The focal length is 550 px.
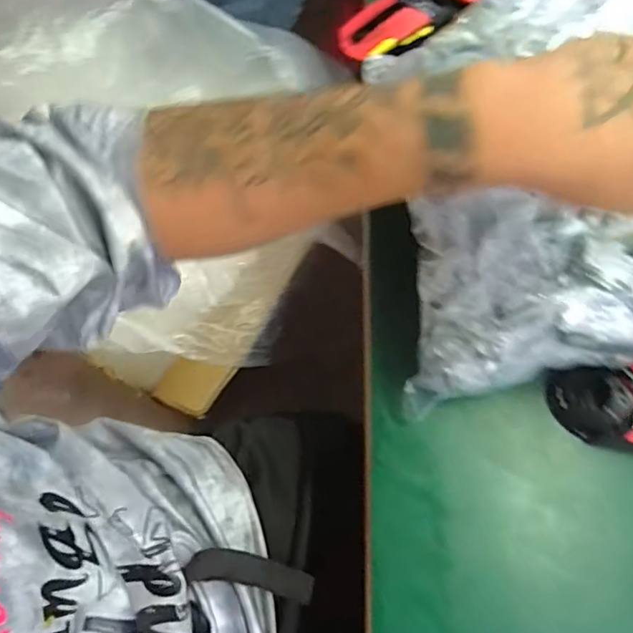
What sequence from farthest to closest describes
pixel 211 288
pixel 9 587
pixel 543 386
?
pixel 211 288, pixel 543 386, pixel 9 587

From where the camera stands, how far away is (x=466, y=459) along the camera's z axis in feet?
1.369

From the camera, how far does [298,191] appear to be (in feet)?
0.937

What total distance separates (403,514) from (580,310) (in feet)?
0.629

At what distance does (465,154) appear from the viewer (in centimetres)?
24.7

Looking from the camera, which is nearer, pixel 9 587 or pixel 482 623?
pixel 9 587

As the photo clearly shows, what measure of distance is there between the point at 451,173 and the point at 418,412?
0.207 meters

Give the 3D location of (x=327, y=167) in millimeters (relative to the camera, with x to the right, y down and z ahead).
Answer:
(6, -75, 272)

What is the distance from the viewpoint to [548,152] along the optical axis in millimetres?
240

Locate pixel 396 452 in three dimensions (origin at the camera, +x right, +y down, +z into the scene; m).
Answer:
(0.061, 0.102, 0.412)

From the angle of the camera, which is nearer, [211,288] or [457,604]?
[457,604]

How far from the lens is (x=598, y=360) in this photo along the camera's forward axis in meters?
0.368

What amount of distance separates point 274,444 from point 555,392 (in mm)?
262

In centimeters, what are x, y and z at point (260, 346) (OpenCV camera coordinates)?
(-6.5, 3.5, 63.7)

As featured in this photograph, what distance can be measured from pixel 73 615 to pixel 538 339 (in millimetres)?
307

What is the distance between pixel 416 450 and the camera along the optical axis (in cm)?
41.3

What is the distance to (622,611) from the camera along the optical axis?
0.376 meters

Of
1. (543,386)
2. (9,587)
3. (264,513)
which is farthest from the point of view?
(264,513)

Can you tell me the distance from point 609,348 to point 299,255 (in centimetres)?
37.1

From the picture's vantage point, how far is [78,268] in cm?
25.8

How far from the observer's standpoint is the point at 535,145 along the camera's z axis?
0.239m

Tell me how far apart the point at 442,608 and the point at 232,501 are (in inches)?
7.64

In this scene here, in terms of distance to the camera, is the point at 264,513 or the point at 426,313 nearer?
the point at 426,313
